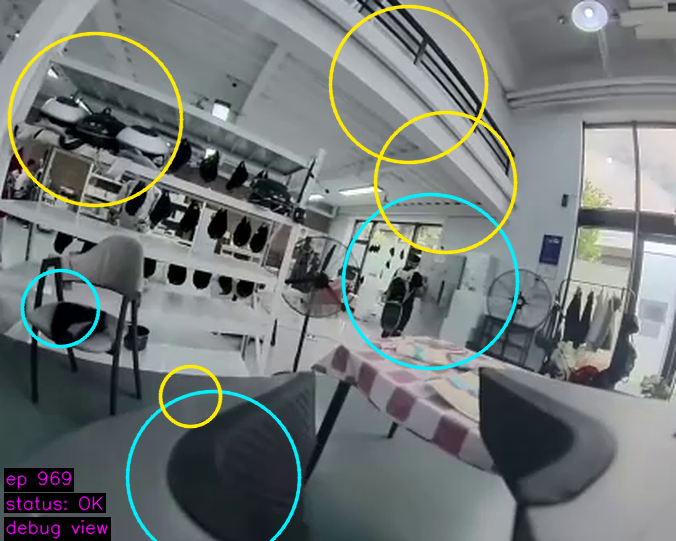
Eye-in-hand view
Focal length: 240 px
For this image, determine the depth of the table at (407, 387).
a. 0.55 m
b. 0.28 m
a
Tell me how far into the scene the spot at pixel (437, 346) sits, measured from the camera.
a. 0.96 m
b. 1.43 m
a
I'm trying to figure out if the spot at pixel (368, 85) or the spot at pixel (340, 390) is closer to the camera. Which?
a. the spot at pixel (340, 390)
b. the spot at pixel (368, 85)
a
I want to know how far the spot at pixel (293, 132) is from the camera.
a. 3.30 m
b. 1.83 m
a
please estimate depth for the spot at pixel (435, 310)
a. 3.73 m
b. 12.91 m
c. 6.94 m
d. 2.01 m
a
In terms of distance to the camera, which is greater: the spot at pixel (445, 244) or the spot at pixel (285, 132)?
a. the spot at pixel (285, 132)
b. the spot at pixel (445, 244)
b
